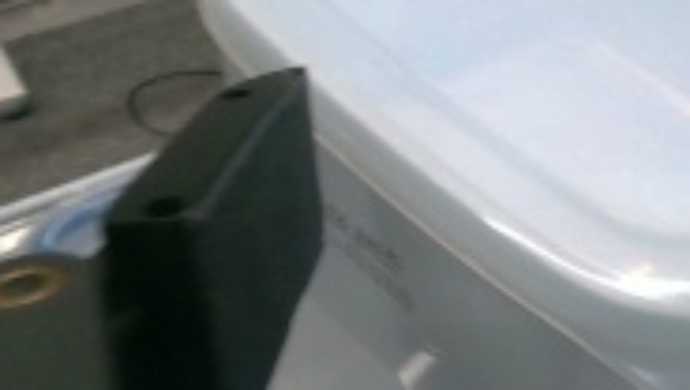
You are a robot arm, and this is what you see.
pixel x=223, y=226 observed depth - 80 mm
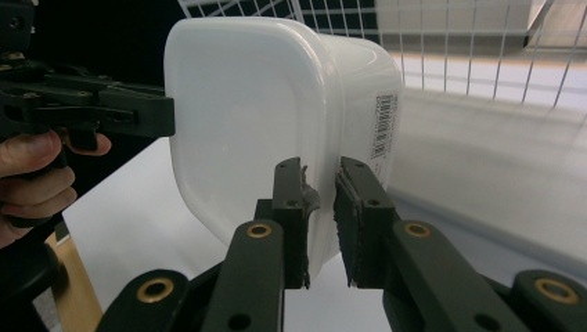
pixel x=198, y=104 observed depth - 179 mm
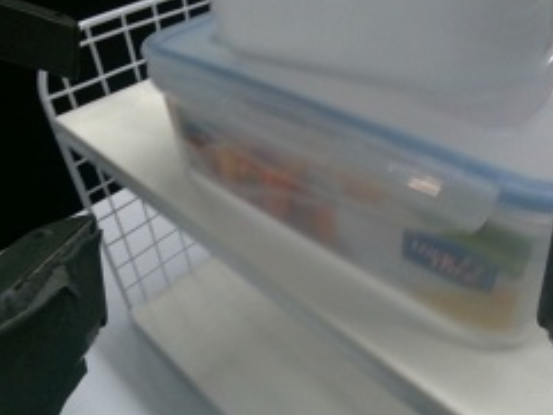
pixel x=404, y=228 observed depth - 157 mm
